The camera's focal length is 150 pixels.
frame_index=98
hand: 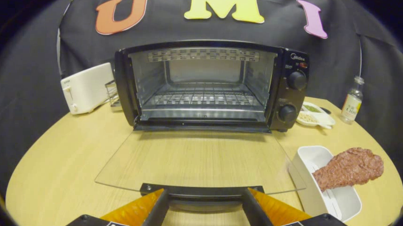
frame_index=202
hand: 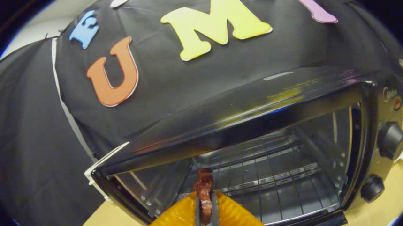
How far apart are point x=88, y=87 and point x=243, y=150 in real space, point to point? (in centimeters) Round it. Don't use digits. Eighty centimetres
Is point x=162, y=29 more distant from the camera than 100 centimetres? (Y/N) N
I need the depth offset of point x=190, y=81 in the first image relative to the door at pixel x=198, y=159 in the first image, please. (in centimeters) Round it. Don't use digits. Twenty-three centimetres
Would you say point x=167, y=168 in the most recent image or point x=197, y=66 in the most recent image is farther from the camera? Point x=197, y=66 in the most recent image
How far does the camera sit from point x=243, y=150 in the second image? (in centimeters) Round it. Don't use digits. Thirty-one centimetres
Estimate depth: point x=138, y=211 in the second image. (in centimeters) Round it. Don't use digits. Fourteen centimetres
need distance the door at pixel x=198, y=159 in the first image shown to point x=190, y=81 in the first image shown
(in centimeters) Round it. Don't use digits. Thirty-one centimetres
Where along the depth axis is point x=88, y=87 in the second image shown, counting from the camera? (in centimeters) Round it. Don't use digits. Sixty-two centimetres
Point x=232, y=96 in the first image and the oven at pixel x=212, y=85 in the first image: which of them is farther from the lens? The oven at pixel x=212, y=85 in the first image
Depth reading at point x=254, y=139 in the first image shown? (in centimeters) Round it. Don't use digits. Twenty-eight centimetres
